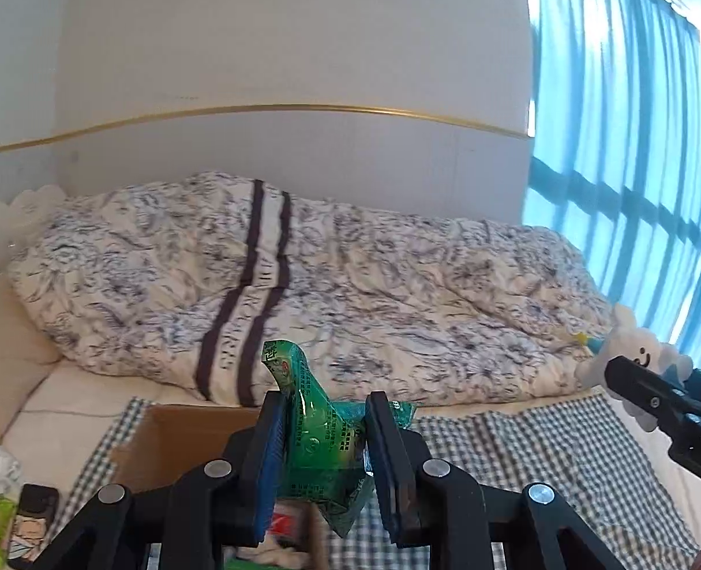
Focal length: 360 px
how far is the point at (300, 217) from the point at (514, 251) in real life -> 60.6 cm
Is the gap between the camera and the point at (150, 247) smaller than 180 cm? -> Yep
Is the point at (89, 151) nearer the camera than the point at (514, 251) is? -> Nope
does the point at (181, 547) exceed 2 cm in distance from the camera -> Yep
I want to know how far the point at (300, 217) is from the camera. -> 100.0 cm
Camera-to-point at (127, 198) range? -> 81.0 cm
